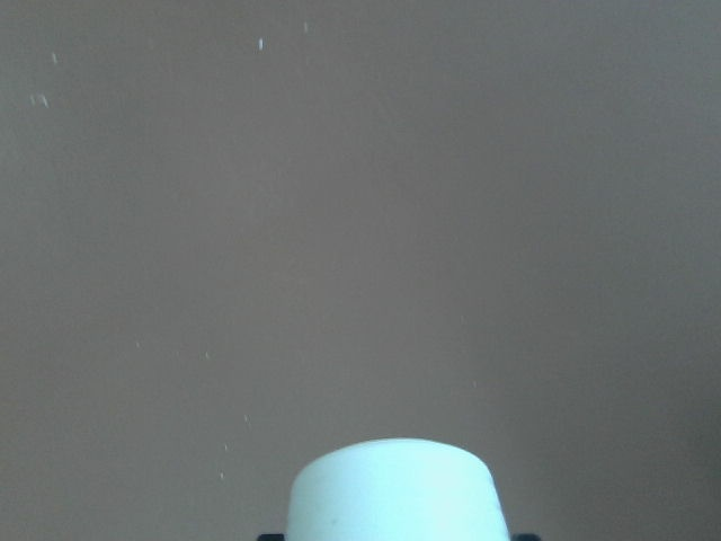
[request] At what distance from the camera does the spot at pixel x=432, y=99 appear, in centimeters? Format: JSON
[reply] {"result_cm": 30.5}
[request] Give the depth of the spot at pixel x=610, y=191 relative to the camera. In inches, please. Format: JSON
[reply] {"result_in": 11.9}
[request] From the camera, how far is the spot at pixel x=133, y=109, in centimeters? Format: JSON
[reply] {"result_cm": 32.5}
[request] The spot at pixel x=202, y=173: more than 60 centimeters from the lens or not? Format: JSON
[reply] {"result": false}
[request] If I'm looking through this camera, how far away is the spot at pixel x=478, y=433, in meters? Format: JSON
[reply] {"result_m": 0.330}
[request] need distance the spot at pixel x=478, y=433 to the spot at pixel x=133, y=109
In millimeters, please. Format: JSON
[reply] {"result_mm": 295}
